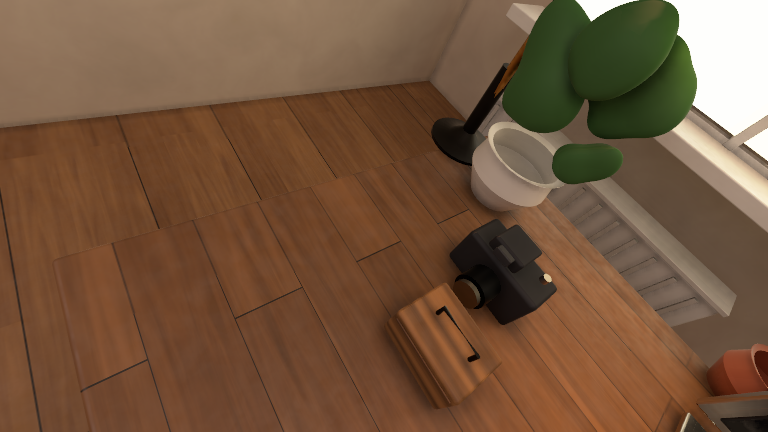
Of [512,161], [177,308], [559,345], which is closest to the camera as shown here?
[177,308]

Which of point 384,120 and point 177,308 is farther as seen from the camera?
point 384,120

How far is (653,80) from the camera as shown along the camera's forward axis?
64.9 cm

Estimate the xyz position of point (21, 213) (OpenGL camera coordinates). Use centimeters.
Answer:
(-143.1, 1.0, -125.0)

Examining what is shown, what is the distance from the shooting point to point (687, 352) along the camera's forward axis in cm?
93.2

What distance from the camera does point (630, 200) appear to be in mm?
1678

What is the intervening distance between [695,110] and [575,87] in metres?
1.369

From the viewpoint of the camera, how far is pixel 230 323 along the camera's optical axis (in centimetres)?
59.7

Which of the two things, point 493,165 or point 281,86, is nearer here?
point 493,165

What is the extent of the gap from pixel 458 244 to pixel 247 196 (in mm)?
1206

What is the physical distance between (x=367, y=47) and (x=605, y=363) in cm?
218.5

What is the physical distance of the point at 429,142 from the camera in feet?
7.734

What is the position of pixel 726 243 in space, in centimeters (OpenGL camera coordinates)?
(180.0, -14.5, -166.5)

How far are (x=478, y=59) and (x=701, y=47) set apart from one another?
1.317 metres

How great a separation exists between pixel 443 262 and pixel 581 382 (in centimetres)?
43.0

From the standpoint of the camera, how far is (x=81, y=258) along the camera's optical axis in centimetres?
58.0

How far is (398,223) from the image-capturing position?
86.2cm

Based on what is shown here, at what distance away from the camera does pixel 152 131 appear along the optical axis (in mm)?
1653

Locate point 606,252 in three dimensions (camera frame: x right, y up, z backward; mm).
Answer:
(1208, -198, -1720)

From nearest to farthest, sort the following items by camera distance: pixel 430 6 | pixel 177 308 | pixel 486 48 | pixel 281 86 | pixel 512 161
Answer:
pixel 177 308
pixel 512 161
pixel 281 86
pixel 430 6
pixel 486 48

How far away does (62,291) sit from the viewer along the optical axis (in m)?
0.544

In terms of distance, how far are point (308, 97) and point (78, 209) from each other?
55.47 inches
